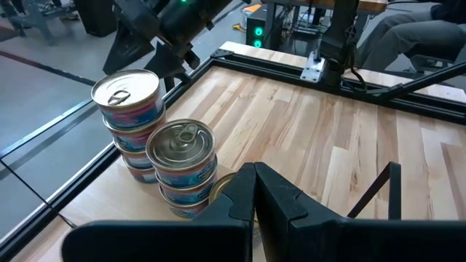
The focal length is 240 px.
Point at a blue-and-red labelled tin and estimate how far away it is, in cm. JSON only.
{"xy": [186, 196], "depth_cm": 31.0}
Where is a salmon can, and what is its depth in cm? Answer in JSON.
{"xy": [129, 138], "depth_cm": 31.6}
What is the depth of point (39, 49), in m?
2.905
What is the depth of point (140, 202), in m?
0.389
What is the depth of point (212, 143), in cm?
29.6
